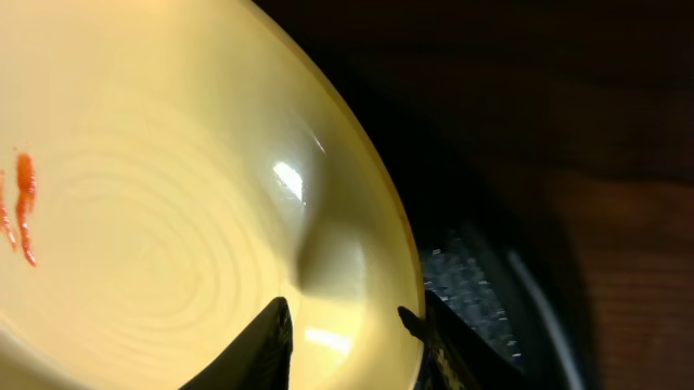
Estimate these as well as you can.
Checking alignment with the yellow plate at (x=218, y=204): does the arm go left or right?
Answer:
left
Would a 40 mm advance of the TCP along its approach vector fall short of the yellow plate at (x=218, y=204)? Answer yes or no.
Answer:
no
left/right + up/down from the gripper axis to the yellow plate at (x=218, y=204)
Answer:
36 mm left; 26 mm up
